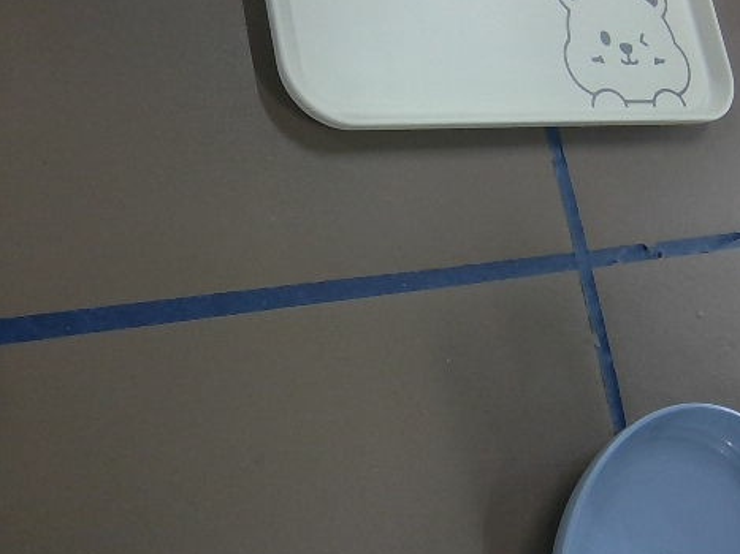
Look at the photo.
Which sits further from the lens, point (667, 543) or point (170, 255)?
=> Point (667, 543)
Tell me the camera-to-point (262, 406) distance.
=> 12.1 inches
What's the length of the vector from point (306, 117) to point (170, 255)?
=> 3.7 inches
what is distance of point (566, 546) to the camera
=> 13.1 inches
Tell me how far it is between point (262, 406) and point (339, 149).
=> 5.0 inches
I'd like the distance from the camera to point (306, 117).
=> 13.6 inches
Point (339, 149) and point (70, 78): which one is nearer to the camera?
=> Point (70, 78)
